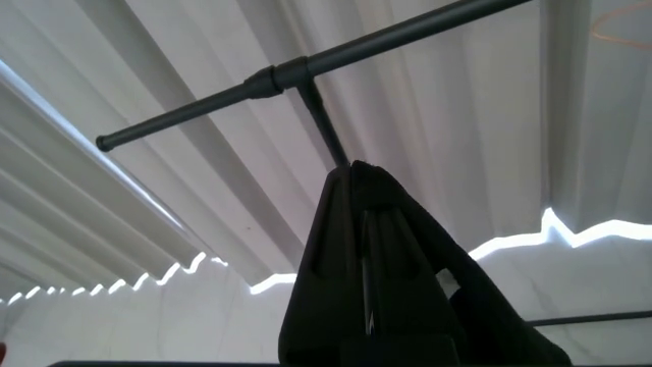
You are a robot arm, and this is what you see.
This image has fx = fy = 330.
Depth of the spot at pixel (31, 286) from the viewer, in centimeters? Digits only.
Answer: 205.5
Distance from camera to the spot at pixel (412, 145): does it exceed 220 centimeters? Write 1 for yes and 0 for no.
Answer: 0
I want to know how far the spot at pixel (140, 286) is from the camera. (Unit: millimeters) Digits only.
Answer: 1855
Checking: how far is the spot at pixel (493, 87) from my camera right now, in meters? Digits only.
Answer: 0.872
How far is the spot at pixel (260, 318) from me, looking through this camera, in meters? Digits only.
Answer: 1.458
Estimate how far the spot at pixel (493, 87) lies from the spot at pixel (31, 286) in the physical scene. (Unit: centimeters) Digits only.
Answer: 273.2
